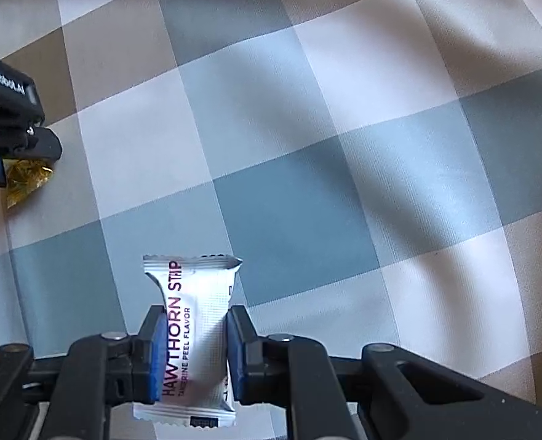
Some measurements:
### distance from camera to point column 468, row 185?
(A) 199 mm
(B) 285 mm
A

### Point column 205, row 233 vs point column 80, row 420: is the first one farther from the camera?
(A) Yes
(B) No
A

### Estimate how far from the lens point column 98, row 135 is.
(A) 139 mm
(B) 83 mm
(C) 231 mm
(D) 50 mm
C

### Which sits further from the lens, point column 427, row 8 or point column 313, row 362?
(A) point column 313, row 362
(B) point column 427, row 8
B

